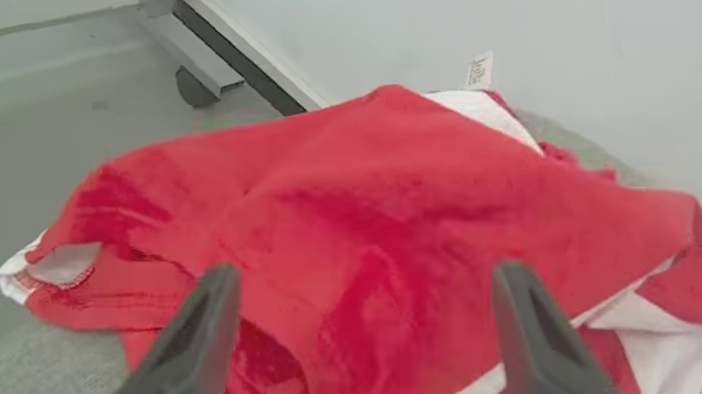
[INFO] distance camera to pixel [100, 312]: 0.265 m
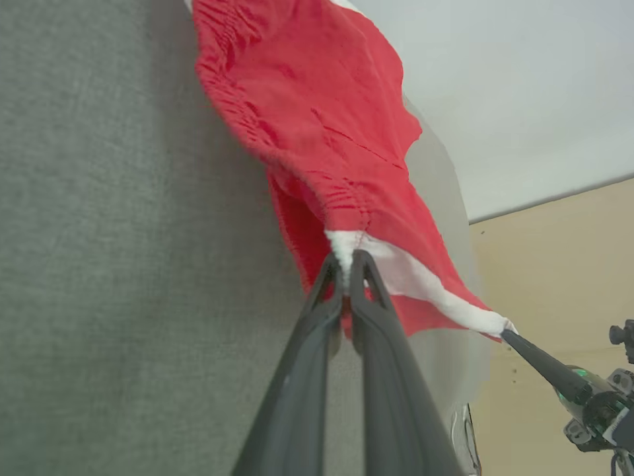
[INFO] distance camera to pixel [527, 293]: 1.002 m
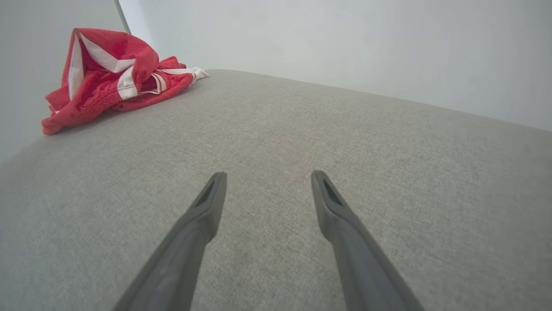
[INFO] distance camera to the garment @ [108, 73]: 0.339 m
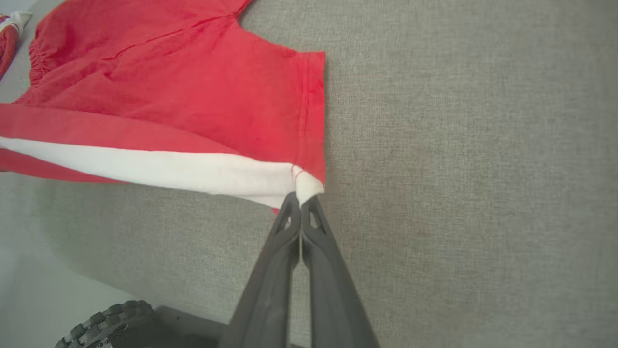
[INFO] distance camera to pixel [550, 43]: 0.157 m
